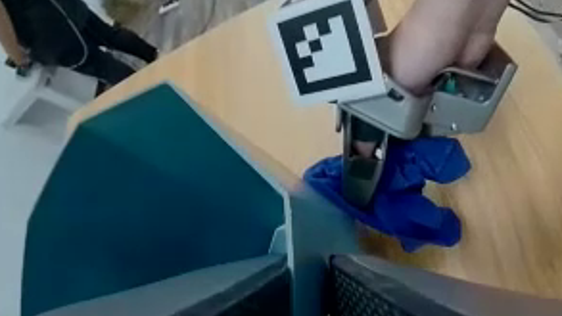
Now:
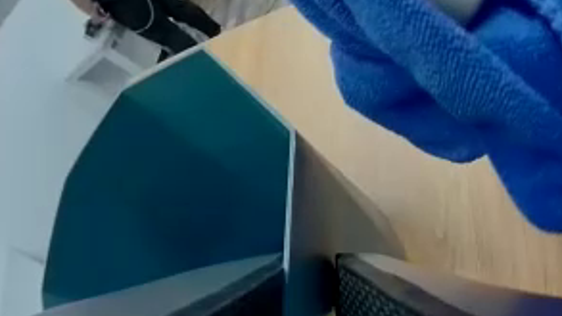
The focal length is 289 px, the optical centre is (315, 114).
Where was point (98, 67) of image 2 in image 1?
[34, 109]
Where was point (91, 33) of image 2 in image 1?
[22, 73]
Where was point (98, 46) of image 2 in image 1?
[32, 86]
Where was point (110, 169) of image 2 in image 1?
[74, 225]
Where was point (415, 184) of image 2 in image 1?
hidden
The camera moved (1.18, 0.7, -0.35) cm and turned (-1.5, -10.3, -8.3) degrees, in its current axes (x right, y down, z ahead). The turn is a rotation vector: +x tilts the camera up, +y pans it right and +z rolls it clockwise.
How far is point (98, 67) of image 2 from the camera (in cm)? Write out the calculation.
Same point in image 1: (34, 109)
Lens distortion: too large to triangulate
Depth by eye: about 195.7 cm
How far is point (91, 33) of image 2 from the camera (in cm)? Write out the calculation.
Same point in image 1: (22, 73)
Lens distortion: too large to triangulate
Depth by eye: about 152.7 cm
